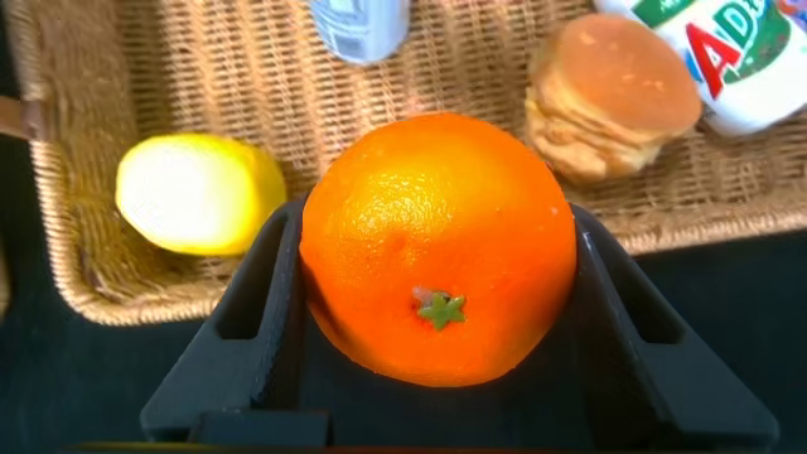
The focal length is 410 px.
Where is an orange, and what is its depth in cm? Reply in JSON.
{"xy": [438, 240], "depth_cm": 8.8}
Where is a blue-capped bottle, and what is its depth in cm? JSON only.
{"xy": [362, 25], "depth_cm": 18.2}
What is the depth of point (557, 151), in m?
0.194
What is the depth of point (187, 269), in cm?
22.6
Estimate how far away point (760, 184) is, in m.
0.239
